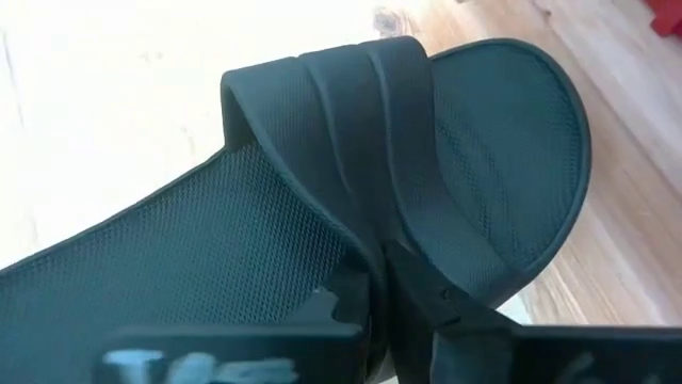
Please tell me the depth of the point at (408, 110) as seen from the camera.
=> approx. 0.123 meters
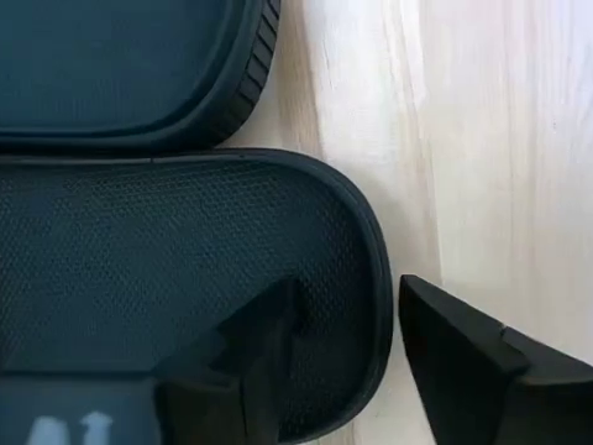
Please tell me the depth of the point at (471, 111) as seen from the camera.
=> approx. 0.102 meters
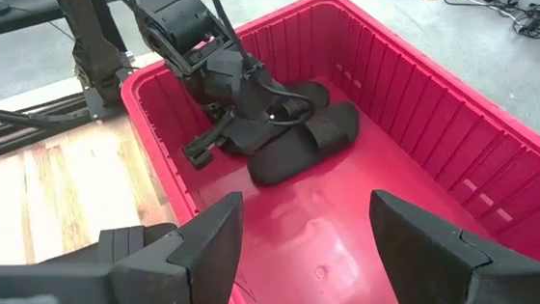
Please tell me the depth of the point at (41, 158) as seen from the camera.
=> approx. 0.671 meters
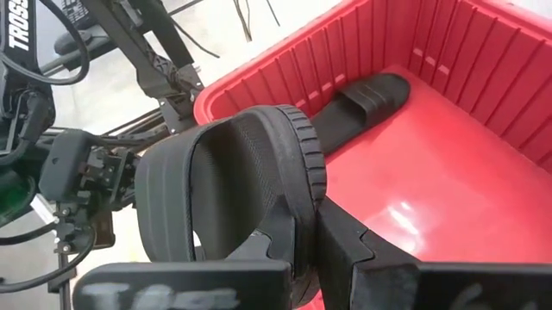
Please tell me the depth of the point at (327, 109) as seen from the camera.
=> approx. 0.577 meters
